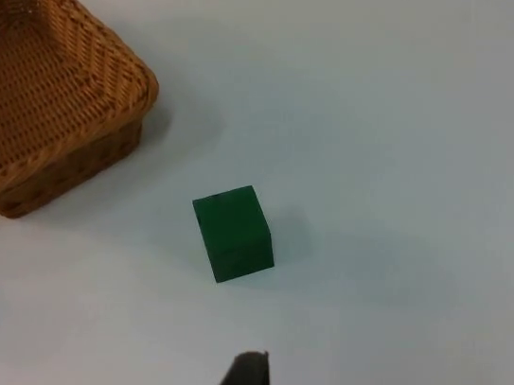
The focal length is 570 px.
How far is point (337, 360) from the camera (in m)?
0.42
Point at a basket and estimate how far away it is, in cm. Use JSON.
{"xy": [74, 94], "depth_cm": 56.6}
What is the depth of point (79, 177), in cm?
50.4
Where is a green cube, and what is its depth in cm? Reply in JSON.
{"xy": [234, 228], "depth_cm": 42.4}
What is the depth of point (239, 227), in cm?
42.5
